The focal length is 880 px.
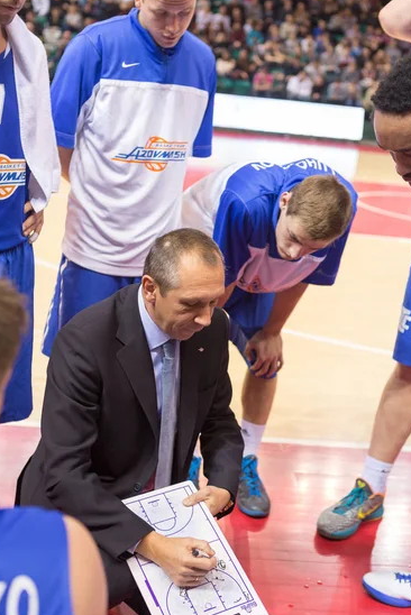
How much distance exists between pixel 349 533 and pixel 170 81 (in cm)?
209

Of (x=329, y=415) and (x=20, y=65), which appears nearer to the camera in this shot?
(x=20, y=65)

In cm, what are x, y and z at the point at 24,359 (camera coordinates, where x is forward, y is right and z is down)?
(341, -70, 20)

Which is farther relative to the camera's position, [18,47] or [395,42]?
[395,42]

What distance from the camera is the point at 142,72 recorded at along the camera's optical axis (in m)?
3.59

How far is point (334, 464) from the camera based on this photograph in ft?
14.6

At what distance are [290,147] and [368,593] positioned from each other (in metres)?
11.9

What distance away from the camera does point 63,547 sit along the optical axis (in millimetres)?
1350

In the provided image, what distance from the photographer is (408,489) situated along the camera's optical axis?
4271 mm

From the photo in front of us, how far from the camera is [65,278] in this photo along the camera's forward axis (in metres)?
3.80

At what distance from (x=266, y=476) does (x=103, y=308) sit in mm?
1759

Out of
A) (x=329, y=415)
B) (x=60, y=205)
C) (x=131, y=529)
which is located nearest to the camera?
(x=131, y=529)

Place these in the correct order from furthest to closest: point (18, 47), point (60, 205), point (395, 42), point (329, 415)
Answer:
point (395, 42) > point (60, 205) > point (329, 415) > point (18, 47)

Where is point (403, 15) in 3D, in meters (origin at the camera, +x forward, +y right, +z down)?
(2.65, 0.60, -0.88)

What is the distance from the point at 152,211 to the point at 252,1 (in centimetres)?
1936

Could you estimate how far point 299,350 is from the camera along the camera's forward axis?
19.6 ft

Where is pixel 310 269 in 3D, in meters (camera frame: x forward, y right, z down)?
(3.80, 0.45, -0.16)

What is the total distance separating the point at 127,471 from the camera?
9.55 feet

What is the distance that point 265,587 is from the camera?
344cm

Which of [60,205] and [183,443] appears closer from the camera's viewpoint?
[183,443]

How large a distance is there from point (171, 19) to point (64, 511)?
77.2 inches

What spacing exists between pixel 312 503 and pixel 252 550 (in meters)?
0.52

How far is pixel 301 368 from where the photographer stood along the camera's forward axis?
5.68 m
